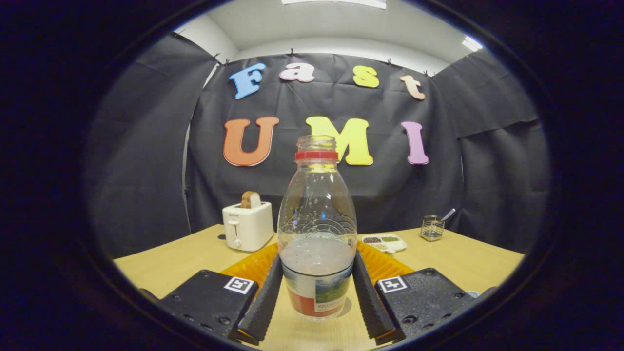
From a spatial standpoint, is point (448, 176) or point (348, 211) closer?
point (348, 211)

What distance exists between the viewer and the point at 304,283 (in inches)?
3.60

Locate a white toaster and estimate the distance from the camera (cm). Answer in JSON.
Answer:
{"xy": [247, 225], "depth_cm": 43.2}

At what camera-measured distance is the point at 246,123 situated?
29.95 inches

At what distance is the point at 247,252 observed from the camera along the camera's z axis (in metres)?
0.434

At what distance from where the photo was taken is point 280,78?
31.15 inches

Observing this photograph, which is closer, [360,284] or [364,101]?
[360,284]

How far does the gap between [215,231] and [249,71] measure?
1.180 metres

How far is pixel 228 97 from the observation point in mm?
774

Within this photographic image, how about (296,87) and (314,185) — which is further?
(296,87)

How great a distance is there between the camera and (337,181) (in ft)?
0.347

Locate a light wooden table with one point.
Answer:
(467,266)

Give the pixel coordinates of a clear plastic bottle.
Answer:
(317, 234)

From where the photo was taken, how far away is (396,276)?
74mm

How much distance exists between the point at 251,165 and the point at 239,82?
71.1 centimetres

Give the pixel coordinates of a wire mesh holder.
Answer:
[432,227]

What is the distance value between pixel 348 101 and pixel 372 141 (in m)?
0.304

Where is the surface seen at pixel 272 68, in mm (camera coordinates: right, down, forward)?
(-303, -894, 798)

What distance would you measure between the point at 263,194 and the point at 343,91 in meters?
0.799

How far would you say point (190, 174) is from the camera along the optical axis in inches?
28.52

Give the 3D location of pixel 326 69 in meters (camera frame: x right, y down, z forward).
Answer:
(0.067, -0.856, 0.808)

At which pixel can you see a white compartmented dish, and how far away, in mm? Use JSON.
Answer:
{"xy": [386, 242], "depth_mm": 501}

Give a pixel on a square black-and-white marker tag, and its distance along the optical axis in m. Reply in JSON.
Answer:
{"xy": [239, 284], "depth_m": 0.062}
